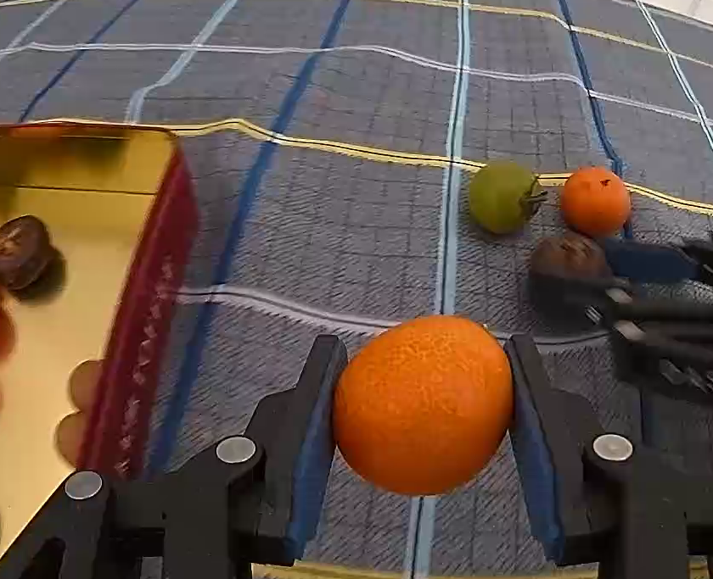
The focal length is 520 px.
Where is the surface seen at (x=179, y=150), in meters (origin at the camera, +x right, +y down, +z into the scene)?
(-0.082, -0.061, 0.223)

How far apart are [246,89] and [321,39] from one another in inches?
3.47

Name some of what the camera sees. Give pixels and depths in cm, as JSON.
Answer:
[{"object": "gold tin", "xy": [30, 150], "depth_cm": 24.2}]

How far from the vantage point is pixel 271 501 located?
2.96 inches

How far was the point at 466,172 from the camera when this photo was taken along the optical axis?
0.934ft

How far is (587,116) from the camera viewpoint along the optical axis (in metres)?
0.315

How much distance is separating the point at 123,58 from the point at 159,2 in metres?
0.102

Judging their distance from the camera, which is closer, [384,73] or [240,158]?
[240,158]

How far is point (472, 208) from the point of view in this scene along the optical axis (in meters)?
0.252

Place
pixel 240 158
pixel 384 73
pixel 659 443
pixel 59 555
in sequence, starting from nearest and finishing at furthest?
pixel 59 555, pixel 659 443, pixel 240 158, pixel 384 73

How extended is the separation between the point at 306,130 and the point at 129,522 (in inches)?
10.25

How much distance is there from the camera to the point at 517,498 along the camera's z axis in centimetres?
18.6

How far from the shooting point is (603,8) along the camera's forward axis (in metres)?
0.437

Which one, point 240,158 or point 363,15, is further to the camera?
point 363,15

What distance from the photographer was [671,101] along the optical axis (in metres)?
0.343

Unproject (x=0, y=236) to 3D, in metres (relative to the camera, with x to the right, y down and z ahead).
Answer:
(-0.183, -0.019, 0.221)

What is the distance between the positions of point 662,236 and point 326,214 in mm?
189

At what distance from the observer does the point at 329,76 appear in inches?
13.05
